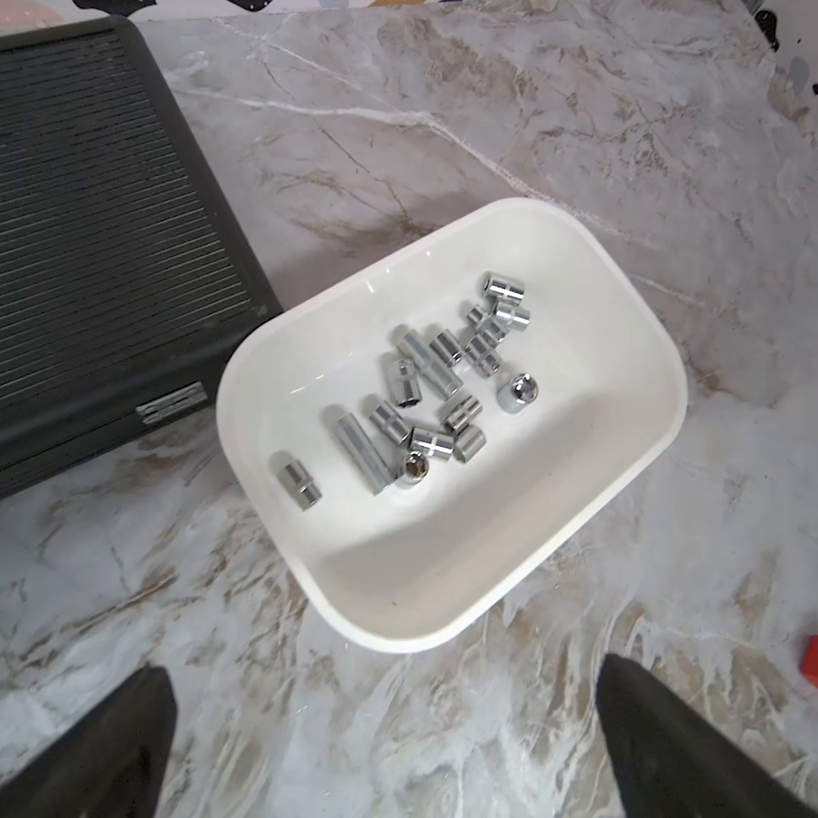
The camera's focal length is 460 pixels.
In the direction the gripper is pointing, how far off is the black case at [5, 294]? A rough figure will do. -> Looks like 0.15 metres.
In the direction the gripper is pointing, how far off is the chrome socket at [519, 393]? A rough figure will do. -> Looks like 0.21 metres.
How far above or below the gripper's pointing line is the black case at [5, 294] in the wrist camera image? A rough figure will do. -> Target offset 0.04 metres up.
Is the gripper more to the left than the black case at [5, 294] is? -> no
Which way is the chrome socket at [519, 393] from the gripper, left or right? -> The answer is right.
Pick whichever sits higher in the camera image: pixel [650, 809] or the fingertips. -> In the camera image, the fingertips appear higher than pixel [650, 809].
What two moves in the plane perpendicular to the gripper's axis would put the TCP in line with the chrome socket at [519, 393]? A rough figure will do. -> You'd move 0.09 metres right and 0.03 metres down.
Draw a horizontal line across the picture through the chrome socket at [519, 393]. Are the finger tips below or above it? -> In the picture, the finger tips are below the chrome socket at [519, 393].
